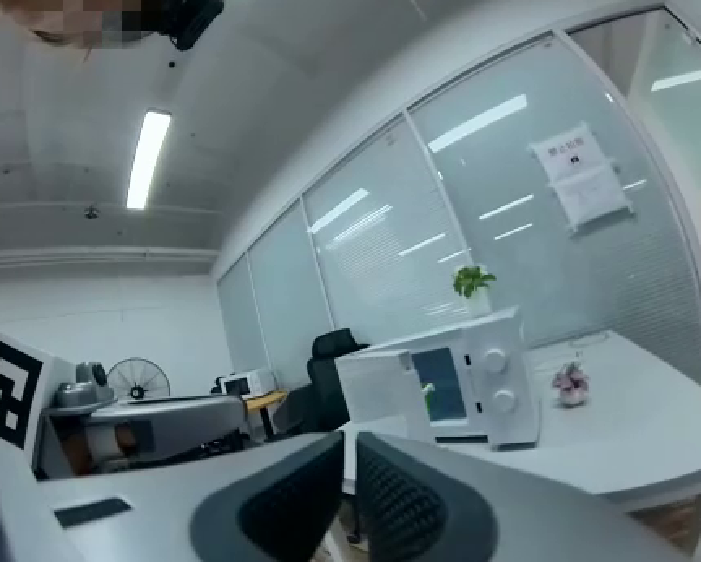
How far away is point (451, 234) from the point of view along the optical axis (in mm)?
1299

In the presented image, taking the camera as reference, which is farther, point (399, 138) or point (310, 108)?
point (310, 108)

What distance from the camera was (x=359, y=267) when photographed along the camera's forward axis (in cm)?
171.2

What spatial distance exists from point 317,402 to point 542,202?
1.866m

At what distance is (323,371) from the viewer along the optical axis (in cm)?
167.6

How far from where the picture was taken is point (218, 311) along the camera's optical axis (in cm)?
334.8

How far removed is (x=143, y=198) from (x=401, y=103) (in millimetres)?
2520

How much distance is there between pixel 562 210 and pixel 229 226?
3.412 metres

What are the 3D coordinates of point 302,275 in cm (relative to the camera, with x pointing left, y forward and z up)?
(41.6, 211.4, 5.3)

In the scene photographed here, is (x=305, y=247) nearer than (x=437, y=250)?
No

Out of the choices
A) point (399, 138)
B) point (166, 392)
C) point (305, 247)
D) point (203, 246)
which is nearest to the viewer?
point (399, 138)

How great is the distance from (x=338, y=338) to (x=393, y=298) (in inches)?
19.02

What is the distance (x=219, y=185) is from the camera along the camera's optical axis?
3171 millimetres

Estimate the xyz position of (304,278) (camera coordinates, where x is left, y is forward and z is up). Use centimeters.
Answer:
(39.9, 209.6, 2.4)

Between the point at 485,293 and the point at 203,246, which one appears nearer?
the point at 485,293

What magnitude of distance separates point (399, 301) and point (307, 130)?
1.797 meters

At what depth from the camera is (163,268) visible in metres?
3.103

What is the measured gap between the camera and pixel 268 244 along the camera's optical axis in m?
2.479

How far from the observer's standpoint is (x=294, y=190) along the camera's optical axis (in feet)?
7.205

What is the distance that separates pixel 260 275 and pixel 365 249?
4.619ft

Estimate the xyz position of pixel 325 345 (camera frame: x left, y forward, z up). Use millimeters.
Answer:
(181, 1696, -456)

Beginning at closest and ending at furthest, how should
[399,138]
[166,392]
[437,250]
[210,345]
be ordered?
[437,250] → [399,138] → [166,392] → [210,345]

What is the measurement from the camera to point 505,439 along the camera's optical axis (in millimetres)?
354
